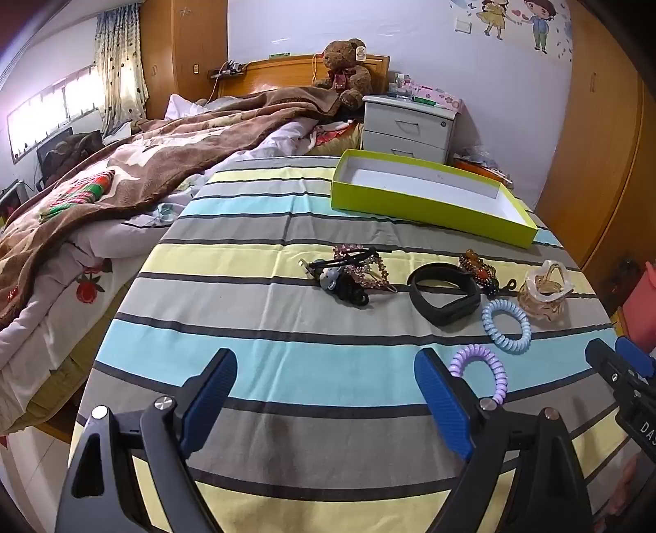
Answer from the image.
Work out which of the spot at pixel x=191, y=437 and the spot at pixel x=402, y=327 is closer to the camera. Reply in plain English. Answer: The spot at pixel x=191, y=437 is the nearer one.
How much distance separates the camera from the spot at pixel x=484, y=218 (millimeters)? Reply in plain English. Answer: About 247 mm from the camera.
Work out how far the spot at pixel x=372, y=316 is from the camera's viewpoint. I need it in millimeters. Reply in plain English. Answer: Its depth is about 185 mm.
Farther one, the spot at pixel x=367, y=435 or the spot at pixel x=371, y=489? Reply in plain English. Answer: It's the spot at pixel x=367, y=435.
